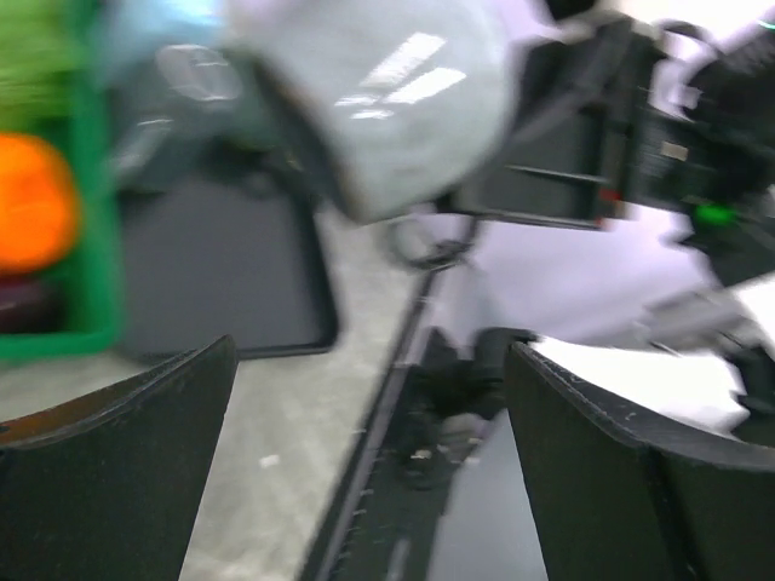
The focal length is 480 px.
how far forward along the approach axis is the orange relative to the finger tips
=> ~5.9 inches
How far must you still advance to be level with the green basket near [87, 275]?
=> ~4.5 inches
How far to the left or right of where the gripper is pointing is the green basket?
=> Left 7.2 inches
Could you work out how far sideways the hand has to go to line up with the orange?
=> Left 8.4 inches
